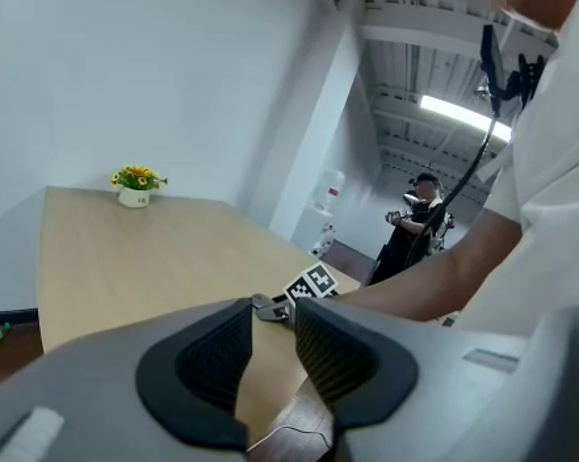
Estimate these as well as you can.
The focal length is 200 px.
Input: Estimate the distance from the camera to the flower pot at (x=135, y=184).
[A] 28.9 cm
[B] 63.2 cm
Output: B
Input: Is the surface at (x=244, y=135) more than 210 cm from where the picture was taken?
[A] Yes
[B] No
Output: B
Input: How much extra depth does the surface at (x=231, y=198) have over the surface at (x=263, y=61)?
[A] 61.7 cm
[B] 25.9 cm
[C] 95.1 cm
[D] 40.0 cm
Output: D
Input: Can you see whether the surface at (x=155, y=37) or the surface at (x=301, y=193) is farther from the camera?
[A] the surface at (x=155, y=37)
[B] the surface at (x=301, y=193)
Output: B
